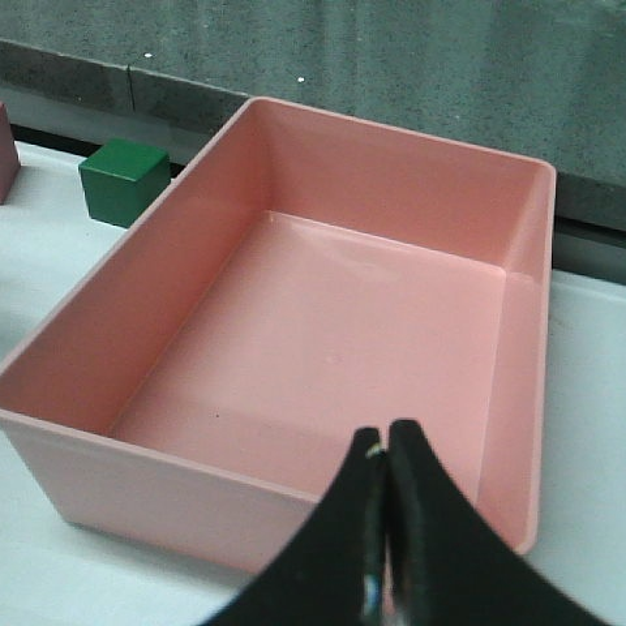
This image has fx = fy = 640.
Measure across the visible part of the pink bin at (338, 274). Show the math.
Real size ≈ 25.0 cm
Edges: (43, 322), (544, 350)
Size in pixels = √((544 - 43)² + (350 - 322)²) = 502 px
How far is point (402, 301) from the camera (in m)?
0.495
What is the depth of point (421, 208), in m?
0.525
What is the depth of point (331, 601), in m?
0.064
